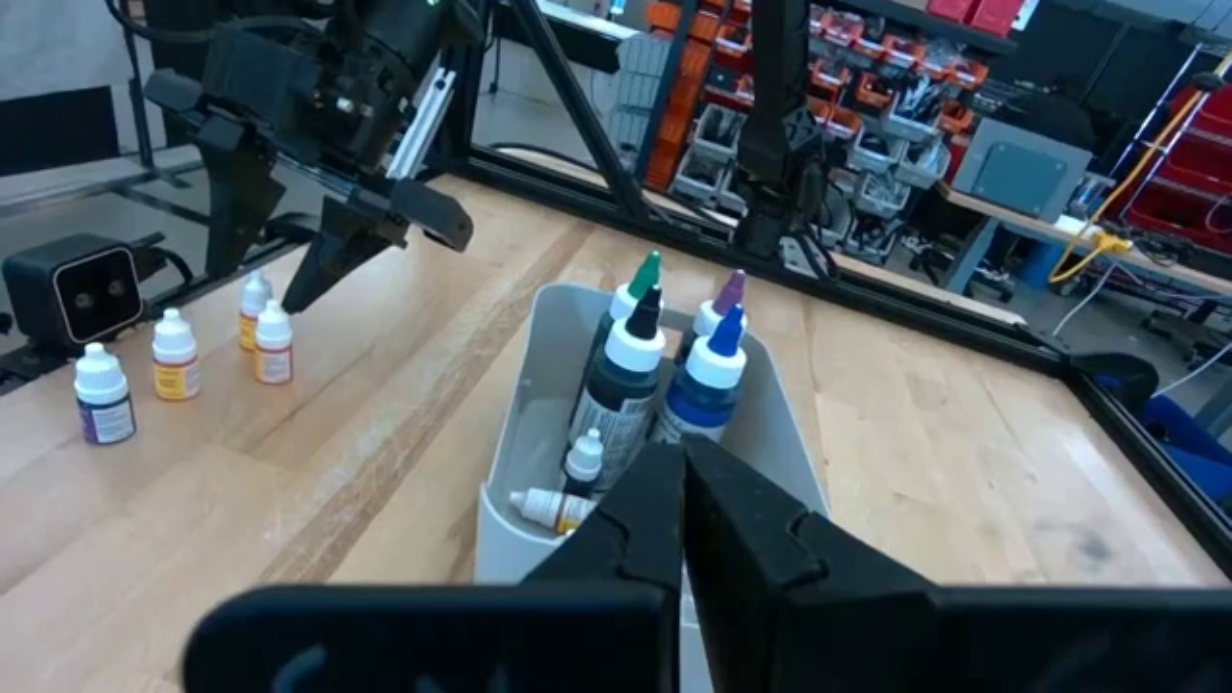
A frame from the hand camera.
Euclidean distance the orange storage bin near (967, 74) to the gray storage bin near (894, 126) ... 26.2cm.
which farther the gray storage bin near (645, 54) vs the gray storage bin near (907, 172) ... The gray storage bin near (645, 54).
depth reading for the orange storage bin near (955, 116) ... 200.4cm.
